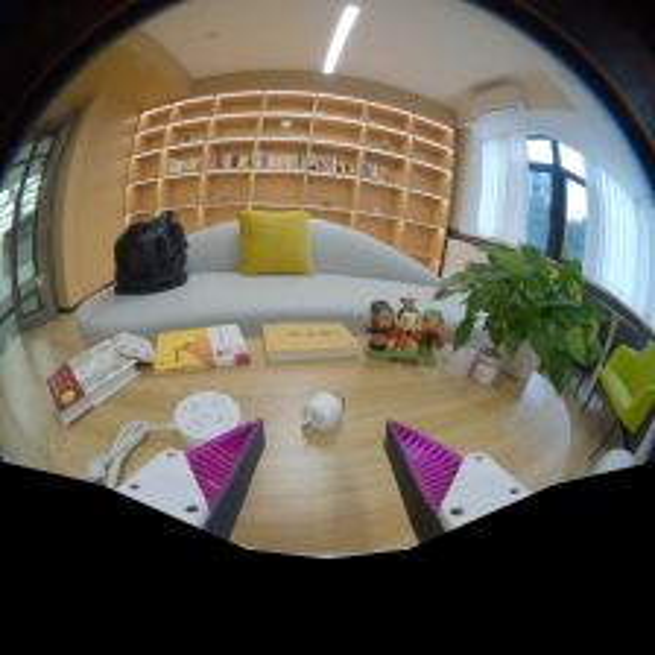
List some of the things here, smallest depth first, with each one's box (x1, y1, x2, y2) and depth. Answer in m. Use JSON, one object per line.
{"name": "round white power strip", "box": [175, 392, 240, 447], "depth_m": 0.305}
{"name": "white power adapter", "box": [88, 392, 240, 488], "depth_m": 0.305}
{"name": "white power adapter", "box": [301, 389, 345, 433], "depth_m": 0.336}
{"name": "yellow book", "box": [155, 325, 251, 374], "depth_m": 0.470}
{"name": "small white jar", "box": [468, 348, 503, 386], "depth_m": 0.475}
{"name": "colorful figurine", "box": [363, 301, 395, 351], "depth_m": 0.537}
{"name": "colorful figurine", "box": [421, 310, 450, 351], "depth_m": 0.543}
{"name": "tan book", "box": [263, 322, 363, 363], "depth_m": 0.553}
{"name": "colorful figurine", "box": [392, 298, 421, 354], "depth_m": 0.558}
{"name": "black backpack", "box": [114, 211, 187, 295], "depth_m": 0.807}
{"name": "yellow pillow", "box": [237, 211, 313, 275], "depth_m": 1.256}
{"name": "gray sofa", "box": [76, 219, 462, 348], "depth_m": 1.473}

